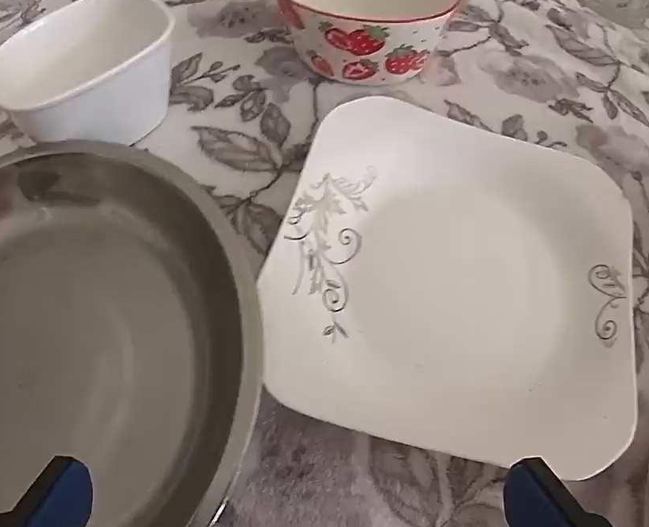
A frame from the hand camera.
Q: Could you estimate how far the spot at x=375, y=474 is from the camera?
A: 182 millimetres
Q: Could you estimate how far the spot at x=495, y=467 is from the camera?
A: 184 millimetres
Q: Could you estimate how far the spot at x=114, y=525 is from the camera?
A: 165 millimetres
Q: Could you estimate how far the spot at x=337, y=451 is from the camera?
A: 186 millimetres
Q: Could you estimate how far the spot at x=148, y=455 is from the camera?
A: 182 millimetres
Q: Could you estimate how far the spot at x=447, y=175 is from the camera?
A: 249 millimetres
